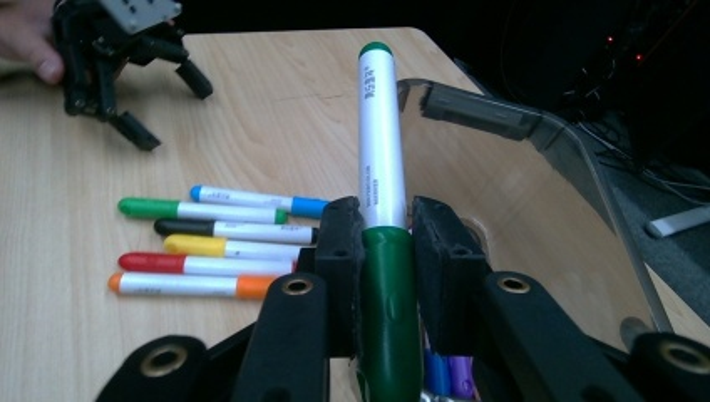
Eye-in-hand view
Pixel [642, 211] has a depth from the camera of 57.3 in.
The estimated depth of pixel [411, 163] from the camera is 13.4 in.
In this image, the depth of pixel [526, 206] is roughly 12.8 in.
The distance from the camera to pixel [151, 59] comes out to 14.3 in.
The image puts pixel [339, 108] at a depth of 17.6 in.
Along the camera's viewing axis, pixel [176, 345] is 2.3 in out.
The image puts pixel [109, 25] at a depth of 11.5 in.
